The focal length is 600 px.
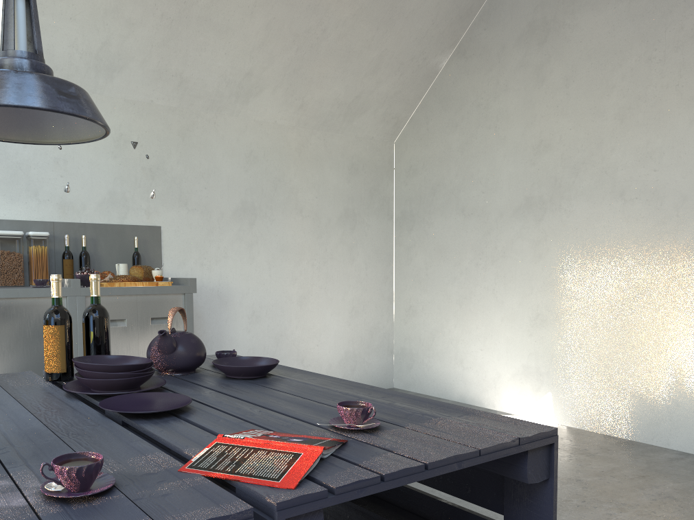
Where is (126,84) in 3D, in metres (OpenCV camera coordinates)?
(-1.51, -1.22, 4.13)

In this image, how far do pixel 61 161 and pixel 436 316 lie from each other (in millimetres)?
3351

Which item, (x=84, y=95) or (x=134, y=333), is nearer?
(x=84, y=95)

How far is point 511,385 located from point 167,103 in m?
3.42

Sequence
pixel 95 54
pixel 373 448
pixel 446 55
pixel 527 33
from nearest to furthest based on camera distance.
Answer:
pixel 373 448
pixel 95 54
pixel 527 33
pixel 446 55

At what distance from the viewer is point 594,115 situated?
4.49 metres

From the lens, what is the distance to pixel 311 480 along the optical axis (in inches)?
40.0

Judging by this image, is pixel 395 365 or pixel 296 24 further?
pixel 395 365

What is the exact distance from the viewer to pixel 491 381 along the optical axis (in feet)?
16.6

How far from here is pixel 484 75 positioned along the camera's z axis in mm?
5181

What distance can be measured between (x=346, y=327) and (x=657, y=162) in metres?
2.69

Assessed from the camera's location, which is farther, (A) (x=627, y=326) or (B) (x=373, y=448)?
(A) (x=627, y=326)

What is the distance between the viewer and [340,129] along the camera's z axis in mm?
5450

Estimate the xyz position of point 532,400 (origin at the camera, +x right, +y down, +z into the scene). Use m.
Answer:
(1.41, 1.10, 4.78)

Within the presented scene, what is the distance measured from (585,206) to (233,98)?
2676 millimetres

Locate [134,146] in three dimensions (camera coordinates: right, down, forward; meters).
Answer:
(-1.50, -0.81, 4.22)

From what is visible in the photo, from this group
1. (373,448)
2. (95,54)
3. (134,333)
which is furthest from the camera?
(95,54)

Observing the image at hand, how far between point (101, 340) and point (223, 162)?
2991 millimetres

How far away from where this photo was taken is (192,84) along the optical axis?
14.4 feet

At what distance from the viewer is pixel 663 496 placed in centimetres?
318

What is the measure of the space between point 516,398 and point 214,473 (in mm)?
4244

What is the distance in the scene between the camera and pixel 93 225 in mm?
4001

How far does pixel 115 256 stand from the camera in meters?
4.10
